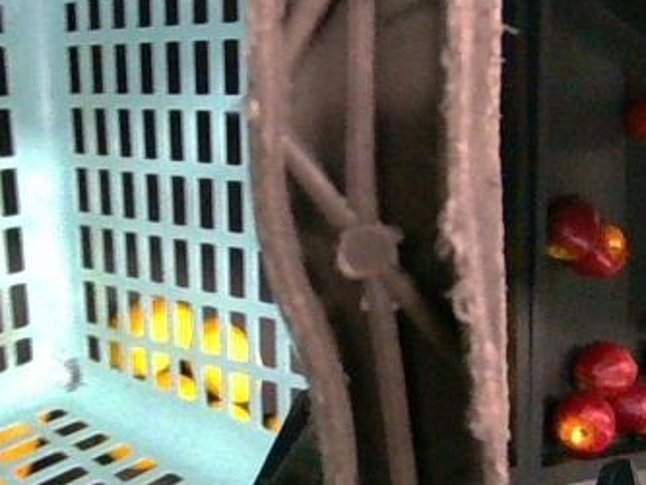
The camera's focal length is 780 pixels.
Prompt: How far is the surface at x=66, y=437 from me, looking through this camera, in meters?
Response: 0.325 meters

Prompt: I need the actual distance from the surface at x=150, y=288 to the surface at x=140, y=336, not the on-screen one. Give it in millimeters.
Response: 25 millimeters

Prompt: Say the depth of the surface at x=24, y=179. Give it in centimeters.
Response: 33.5 centimeters

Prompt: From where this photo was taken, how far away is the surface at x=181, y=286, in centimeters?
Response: 32.6 centimeters

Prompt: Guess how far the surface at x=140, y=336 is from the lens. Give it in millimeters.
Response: 339 millimeters

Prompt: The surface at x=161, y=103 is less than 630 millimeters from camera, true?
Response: Yes

